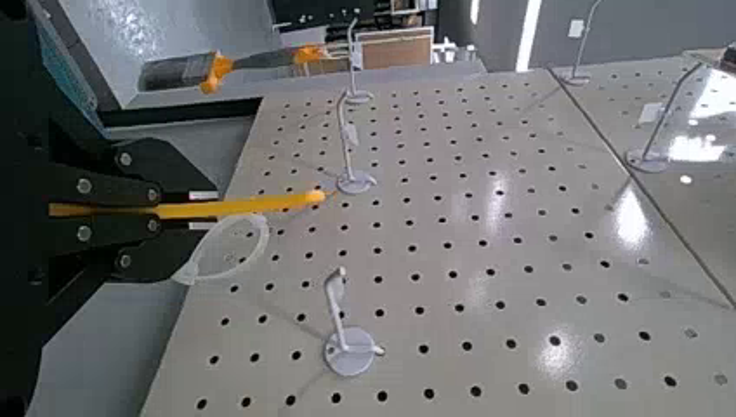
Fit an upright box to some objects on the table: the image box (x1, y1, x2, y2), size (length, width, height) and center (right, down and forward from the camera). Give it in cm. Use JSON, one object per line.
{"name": "white hook stand", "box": [325, 266, 385, 377], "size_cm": [3.8, 3.2, 8.1], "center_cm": [-1.5, 7.0, 22.5]}

